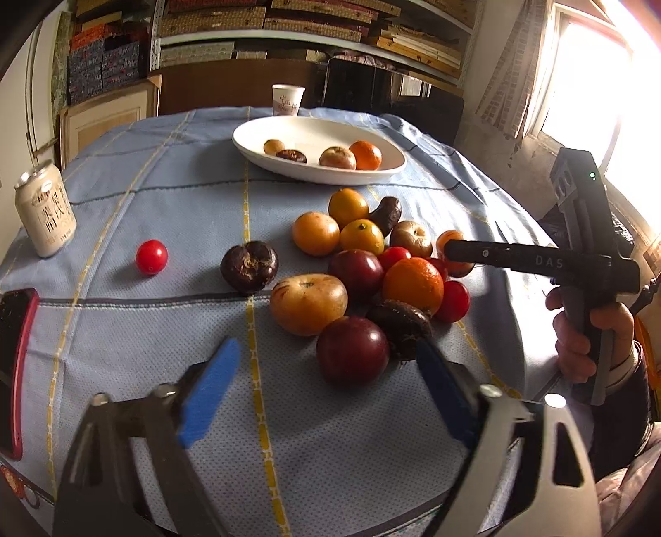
**Question:** Is the dark fruit at (249, 267) in front of the paper cup at (288, 100), as seen from the camera?
**Answer:** yes

**Question:** Estimate the camera's range to the lone red tomato at (152, 257). Use centimetres.
**Answer:** 15.7

**Question:** Report the point-to-point distance between the lone red tomato at (152, 257) and the dark red plum at (352, 351). Use centimetres.
**Answer:** 15.5

**Question:** Figure out the depth difference between the spot at (202, 83) and the closer spot at (410, 414)
Use centimetres.
**Answer:** 77.4

